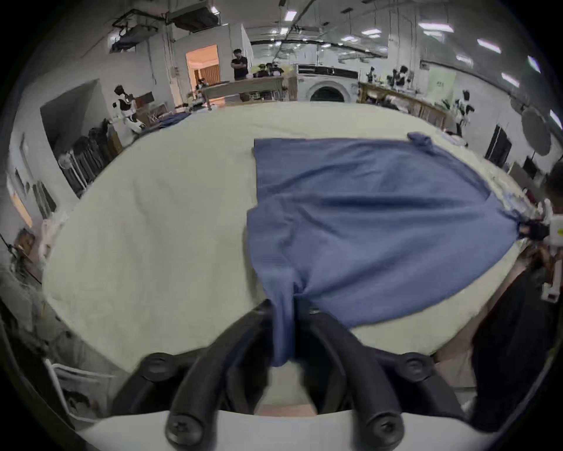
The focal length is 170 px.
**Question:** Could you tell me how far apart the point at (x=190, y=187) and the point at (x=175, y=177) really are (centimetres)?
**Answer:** The distance is about 6.5 centimetres.

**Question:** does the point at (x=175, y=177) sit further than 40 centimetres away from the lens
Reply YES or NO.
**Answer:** NO

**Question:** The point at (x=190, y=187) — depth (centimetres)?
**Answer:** It's about 23.1 centimetres away.

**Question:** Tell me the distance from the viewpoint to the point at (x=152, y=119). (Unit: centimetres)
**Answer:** 269.0 centimetres or so.

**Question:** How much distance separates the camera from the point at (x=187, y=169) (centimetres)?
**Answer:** Depth: 27.2 centimetres.

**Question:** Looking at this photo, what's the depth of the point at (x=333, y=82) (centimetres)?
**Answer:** Close to 106.8 centimetres.

